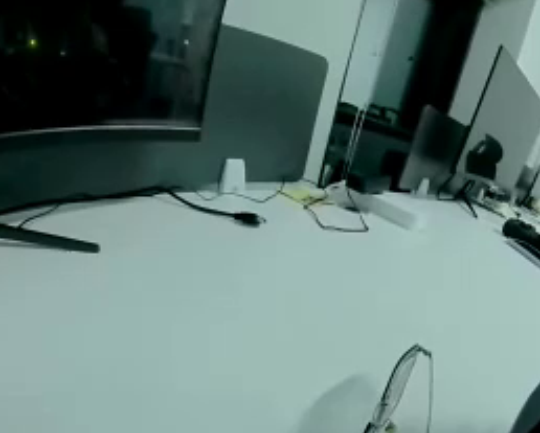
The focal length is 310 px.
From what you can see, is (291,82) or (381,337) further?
(291,82)

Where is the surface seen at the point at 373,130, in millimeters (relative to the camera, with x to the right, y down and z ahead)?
(397, -359, 1268)

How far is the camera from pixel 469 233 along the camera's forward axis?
2.207 ft

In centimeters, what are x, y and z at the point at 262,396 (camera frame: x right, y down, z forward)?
(-0.9, 11.5, 18.4)

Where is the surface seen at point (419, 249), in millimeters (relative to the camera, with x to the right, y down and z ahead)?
(245, 46, 487)

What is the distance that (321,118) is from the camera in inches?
37.68

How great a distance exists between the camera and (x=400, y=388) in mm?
193

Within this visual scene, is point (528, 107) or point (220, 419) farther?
point (528, 107)

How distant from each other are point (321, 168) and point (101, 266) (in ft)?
2.628

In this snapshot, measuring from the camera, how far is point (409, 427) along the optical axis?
6.39 inches

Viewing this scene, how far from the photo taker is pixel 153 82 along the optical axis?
375mm

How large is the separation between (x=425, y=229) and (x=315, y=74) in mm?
370

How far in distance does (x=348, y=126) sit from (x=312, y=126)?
553 mm

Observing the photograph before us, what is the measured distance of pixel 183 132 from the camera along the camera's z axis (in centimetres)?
41.8

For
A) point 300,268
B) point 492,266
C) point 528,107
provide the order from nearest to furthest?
point 300,268, point 492,266, point 528,107

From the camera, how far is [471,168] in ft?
2.944

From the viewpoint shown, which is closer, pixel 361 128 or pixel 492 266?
pixel 492 266

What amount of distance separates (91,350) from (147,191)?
13.42 inches

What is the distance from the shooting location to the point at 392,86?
141.3cm

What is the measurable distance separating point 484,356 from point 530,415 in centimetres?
15.4

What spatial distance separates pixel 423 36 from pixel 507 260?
1252 millimetres

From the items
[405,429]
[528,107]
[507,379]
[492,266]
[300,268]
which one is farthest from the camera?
[528,107]

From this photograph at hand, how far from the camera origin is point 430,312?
0.306 m
